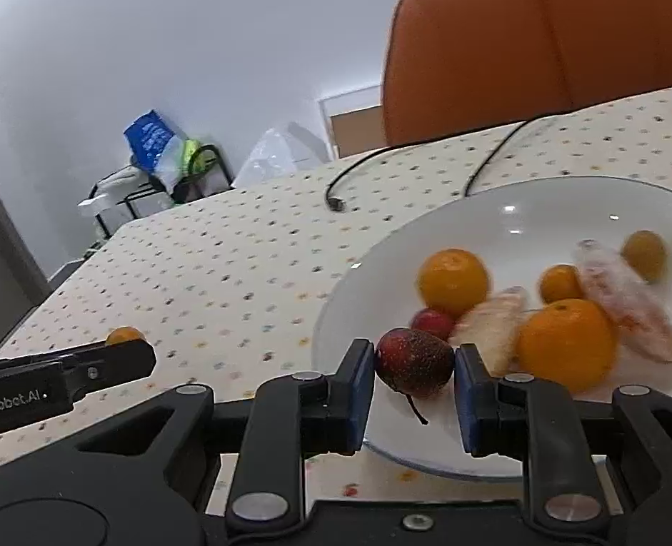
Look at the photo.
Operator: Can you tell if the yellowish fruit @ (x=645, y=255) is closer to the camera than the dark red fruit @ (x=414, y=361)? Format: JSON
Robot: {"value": false}
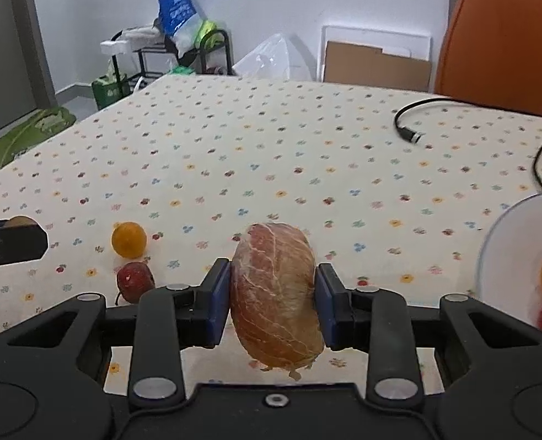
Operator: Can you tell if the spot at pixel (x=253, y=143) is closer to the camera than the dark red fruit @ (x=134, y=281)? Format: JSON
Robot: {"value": false}
